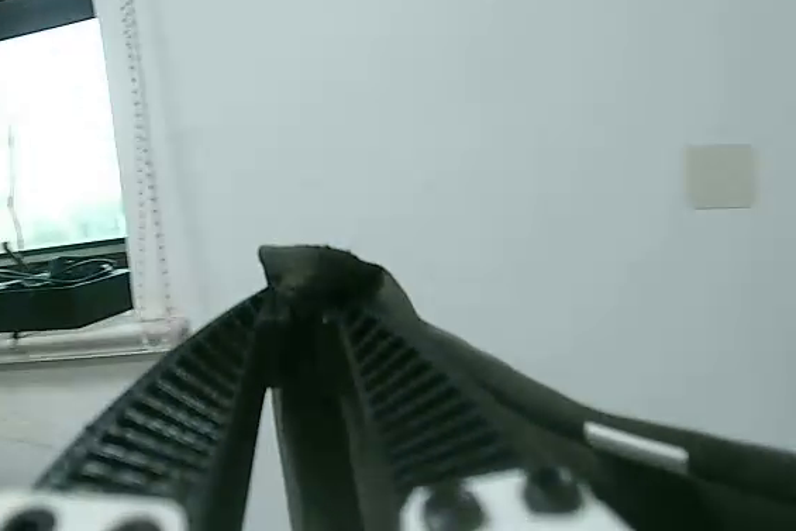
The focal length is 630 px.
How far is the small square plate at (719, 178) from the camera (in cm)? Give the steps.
Actual size ≈ 6.1 cm
Opposite edges: (720, 144), (720, 209)
Size in pixels = 209 - 144 = 65 px
Distance = focal length · actual size / size in pixels = 630 · 6.1 / 65 = 59.1 cm
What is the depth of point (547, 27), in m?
0.632
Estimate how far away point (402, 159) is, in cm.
65.8
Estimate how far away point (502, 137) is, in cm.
63.9
